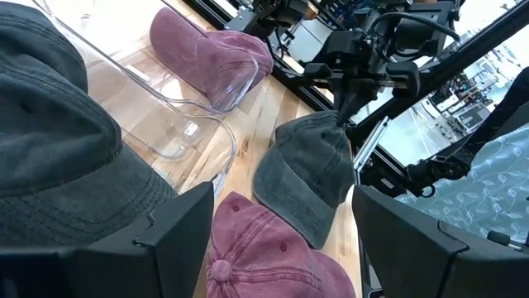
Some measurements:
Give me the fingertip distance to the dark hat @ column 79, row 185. Approximately 5.8 inches
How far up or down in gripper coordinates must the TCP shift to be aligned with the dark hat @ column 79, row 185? 1.0 inches down
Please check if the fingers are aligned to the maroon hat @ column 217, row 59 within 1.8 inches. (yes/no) No
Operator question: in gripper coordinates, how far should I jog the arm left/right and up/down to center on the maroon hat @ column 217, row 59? 3.5 inches left and 1.9 inches up
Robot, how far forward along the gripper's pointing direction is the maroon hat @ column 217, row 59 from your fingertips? Approximately 13.6 inches
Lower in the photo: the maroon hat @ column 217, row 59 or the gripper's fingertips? The gripper's fingertips
